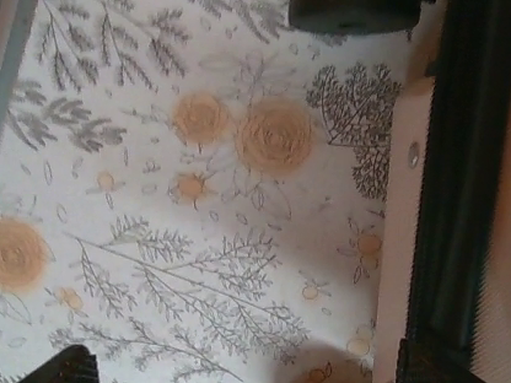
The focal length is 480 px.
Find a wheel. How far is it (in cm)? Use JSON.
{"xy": [354, 7], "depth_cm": 20.6}
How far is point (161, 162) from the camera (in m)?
0.266
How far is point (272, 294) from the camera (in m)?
0.273
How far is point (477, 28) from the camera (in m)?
0.131
